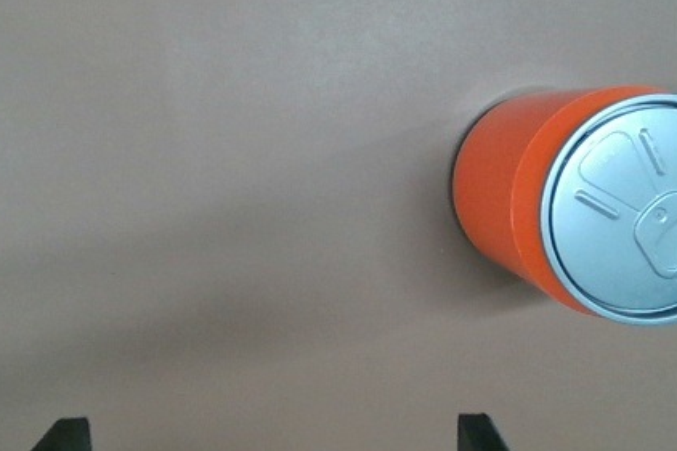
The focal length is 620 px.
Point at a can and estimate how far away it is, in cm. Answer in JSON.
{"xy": [621, 196], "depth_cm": 43.6}
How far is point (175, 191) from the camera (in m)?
0.620
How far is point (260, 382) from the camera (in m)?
0.651
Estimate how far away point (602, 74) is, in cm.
62.5
